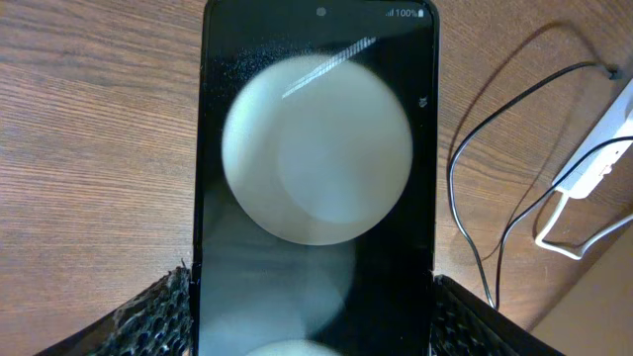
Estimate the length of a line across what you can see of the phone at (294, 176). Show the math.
Physical size ≈ 6.7 cm
Endpoints: (196, 174), (435, 181)
Size in pixels = √((435 - 196)² + (181 - 174)²) = 239 px
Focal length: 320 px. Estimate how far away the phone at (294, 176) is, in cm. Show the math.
Distance = focal length × physical size / size in pixels = 320 × 6.7 / 239 = 9.0 cm
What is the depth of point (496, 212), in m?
0.407
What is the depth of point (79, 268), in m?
0.217
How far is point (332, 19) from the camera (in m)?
0.081
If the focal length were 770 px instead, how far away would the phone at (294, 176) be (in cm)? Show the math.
Distance = focal length × physical size / size in pixels = 770 × 6.7 / 239 = 21.6 cm
